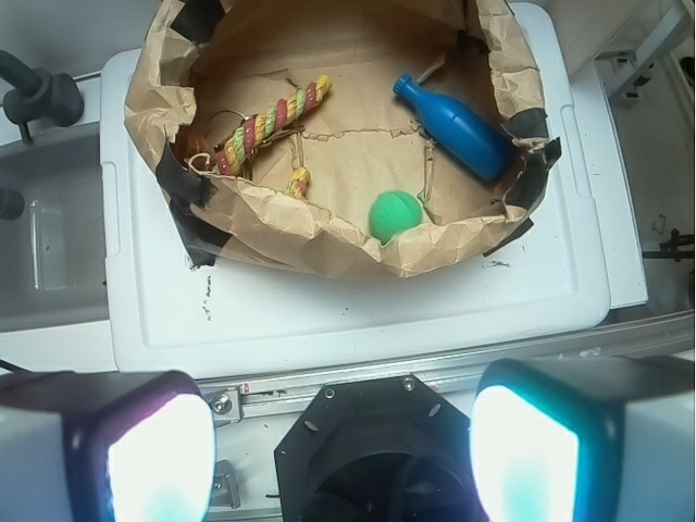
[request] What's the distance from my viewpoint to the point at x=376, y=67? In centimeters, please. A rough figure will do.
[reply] About 31cm from the camera.
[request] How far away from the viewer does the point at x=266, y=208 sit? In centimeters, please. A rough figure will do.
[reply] I'd say 20cm.
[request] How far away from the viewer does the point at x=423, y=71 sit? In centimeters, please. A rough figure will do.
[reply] Close to 31cm.
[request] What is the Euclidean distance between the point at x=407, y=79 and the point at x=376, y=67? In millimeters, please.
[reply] 34mm or so.
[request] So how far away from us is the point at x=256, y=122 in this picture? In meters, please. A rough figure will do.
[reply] 0.30m or so.
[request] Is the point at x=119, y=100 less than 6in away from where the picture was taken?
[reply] No
